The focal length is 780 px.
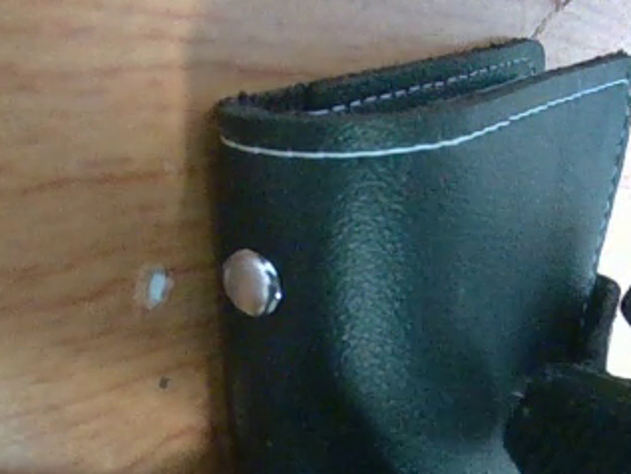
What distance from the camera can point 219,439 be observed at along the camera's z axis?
88mm

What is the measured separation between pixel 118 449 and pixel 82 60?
0.04 metres

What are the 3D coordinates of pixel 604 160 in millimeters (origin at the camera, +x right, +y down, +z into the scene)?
(43, -11, 116)

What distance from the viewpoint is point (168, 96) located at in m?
0.07

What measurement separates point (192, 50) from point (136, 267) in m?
0.02

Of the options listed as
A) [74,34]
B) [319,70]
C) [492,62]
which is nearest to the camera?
[74,34]

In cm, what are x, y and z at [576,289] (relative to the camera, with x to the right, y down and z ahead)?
(4.1, 0.8, 12.1)

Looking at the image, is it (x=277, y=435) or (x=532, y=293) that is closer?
(x=277, y=435)

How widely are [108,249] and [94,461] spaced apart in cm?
2.1

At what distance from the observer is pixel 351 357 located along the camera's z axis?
0.248 feet

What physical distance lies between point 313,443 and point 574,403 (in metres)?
0.03

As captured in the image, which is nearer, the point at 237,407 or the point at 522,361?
the point at 237,407

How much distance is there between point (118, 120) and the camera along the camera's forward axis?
0.227 feet

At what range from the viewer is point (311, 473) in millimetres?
80

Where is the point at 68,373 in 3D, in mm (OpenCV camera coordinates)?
(-22, 12, 70)

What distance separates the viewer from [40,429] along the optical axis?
2.71 inches

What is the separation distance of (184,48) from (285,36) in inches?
0.56

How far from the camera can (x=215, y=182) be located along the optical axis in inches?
3.13

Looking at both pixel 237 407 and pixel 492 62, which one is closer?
pixel 237 407

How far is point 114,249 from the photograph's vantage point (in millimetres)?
71

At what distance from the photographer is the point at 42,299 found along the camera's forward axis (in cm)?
6.6

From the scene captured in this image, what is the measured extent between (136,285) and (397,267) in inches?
0.98

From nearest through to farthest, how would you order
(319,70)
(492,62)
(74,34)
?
(74,34) < (319,70) < (492,62)
